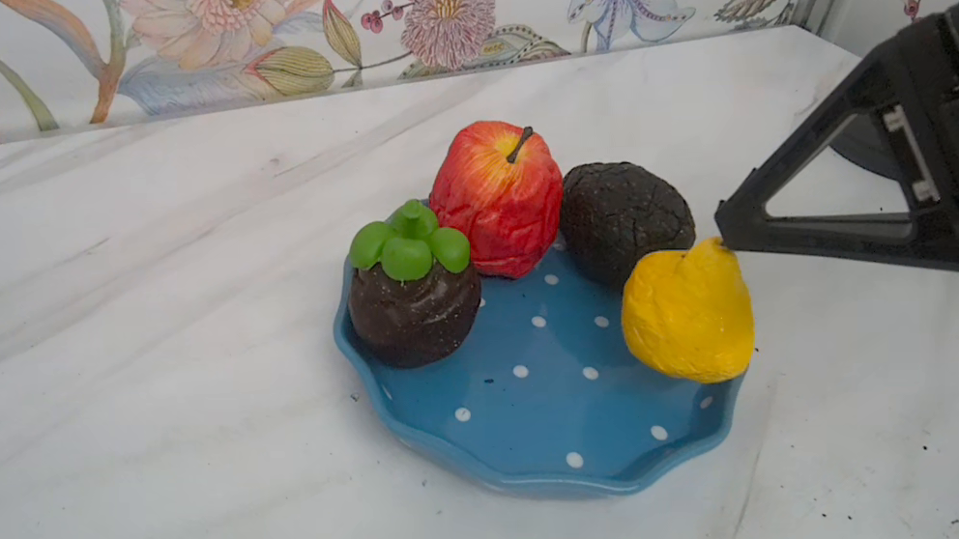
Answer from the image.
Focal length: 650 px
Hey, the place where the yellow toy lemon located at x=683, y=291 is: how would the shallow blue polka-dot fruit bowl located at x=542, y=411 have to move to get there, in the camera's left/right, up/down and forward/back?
right by 0.06 meters, up by 0.05 meters, back by 0.02 meters
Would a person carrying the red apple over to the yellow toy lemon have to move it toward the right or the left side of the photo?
right
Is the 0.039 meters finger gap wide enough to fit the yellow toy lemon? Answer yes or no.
no
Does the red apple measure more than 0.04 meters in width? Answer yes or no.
yes
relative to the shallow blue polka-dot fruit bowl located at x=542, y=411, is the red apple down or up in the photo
up
